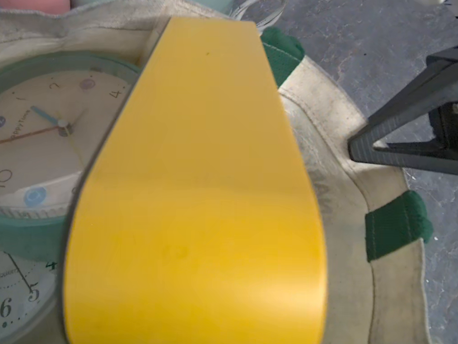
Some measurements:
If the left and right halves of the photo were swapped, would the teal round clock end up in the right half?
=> yes
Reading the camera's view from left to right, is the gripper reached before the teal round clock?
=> no
